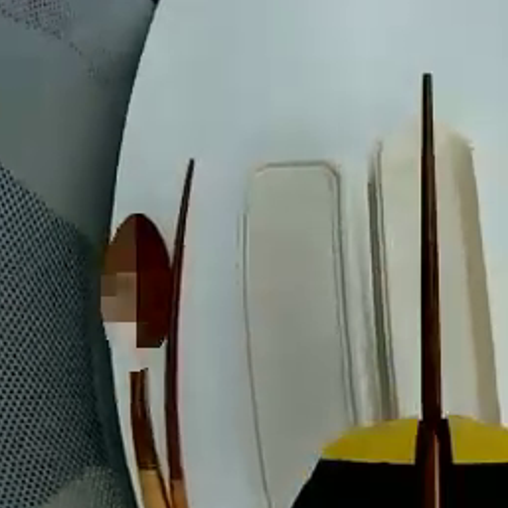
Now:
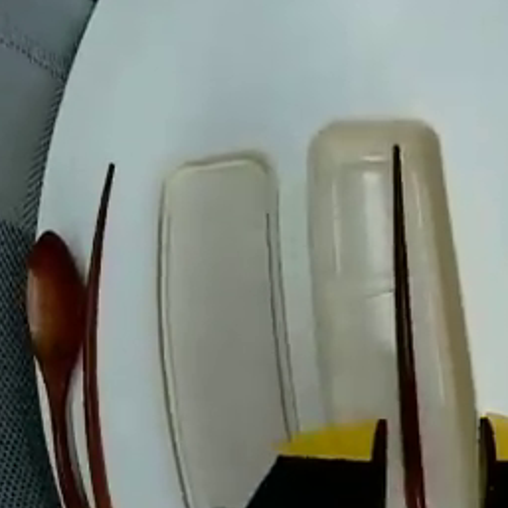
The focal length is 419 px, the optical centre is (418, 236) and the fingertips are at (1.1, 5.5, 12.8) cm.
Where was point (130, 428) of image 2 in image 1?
[206, 392]
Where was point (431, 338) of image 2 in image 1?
[465, 342]
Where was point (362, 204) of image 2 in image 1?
[415, 211]
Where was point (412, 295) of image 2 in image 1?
[441, 304]
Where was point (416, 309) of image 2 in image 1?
[445, 317]
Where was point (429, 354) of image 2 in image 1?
[463, 358]
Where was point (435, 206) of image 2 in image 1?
[469, 216]
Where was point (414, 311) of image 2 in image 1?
[442, 319]
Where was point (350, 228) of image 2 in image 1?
[404, 233]
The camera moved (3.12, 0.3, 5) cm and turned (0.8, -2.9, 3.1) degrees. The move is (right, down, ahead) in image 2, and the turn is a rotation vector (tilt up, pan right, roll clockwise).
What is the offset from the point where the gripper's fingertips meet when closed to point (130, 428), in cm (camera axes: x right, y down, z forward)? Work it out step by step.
In image 1: (206, 392)
Lens distortion: too large to triangulate
Estimated depth ≈ 13.2 cm
Right of the camera ≈ -12.2 cm
Down from the camera ≈ 8.2 cm
From the fingertips = (right, down, depth) - fingertips = (-12.2, 8.2, 13.2) - (1.1, 5.5, 12.8) = (-13.3, 2.7, 0.4) cm
If I closed now, would that point be between the fingertips? no
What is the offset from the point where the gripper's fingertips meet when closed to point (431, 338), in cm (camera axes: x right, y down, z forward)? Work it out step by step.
In image 1: (465, 342)
Lens distortion: small
With the camera's turn undone = (465, 342) rotated by (-0.8, 2.9, -3.1) degrees = (493, 346)
Parallax in x = 493 - 431 = 62 px
Pixels from centre = 493 - 418 = 75 px
Depth = (focal length · move right - pixels from centre · move ahead) / parallax = (419 · 3.12 - 75 · 5) / 62 = (1307.28 - 375) / 62 = 932.28 / 62 = 15.0 cm
Right of the camera = (x - centre x) · depth / focal length = (431 - 418) · 15.0 / 419 = 0.5 cm
Down from the camera = (y - centre y) · depth / focal length = (338 - 236) · 15.0 / 419 = 3.7 cm
From the fingertips = (right, down, depth) - fingertips = (0.5, 3.7, 15.0) - (1.1, 5.5, 12.8) = (-0.6, -1.8, 2.2) cm
If I closed now, would that point be between the fingertips? no
